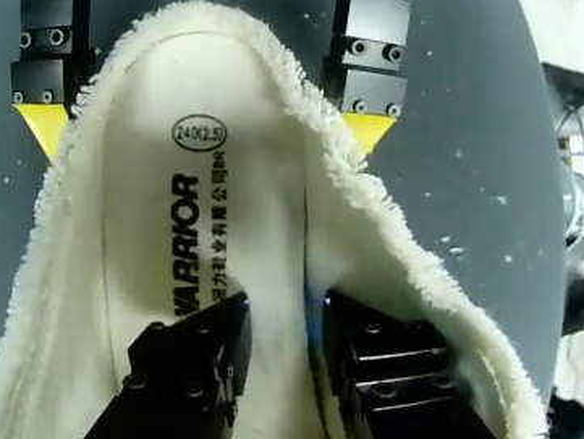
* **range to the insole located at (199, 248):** 11 centimeters
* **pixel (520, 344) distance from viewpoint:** 17 centimeters
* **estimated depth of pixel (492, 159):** 16 centimeters
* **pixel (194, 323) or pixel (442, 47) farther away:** pixel (442, 47)
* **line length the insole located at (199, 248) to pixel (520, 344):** 19 centimeters
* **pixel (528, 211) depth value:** 16 centimeters
